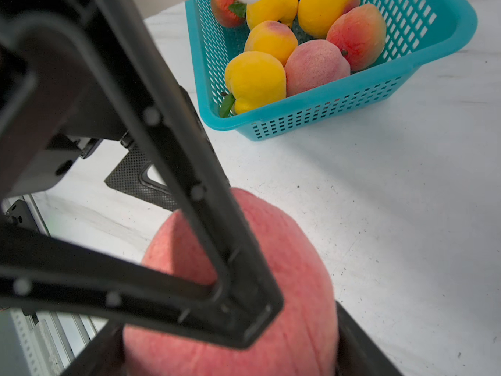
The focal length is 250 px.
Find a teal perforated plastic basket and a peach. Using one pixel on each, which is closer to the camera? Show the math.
Teal perforated plastic basket: pixel (427, 12), depth ≈ 24.8 cm
Peach: pixel (356, 34), depth ≈ 28.6 cm
Comparison: 24.8 < 28.6
Answer: teal perforated plastic basket
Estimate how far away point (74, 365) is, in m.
0.061
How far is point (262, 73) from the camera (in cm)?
27.5
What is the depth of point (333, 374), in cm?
6.8
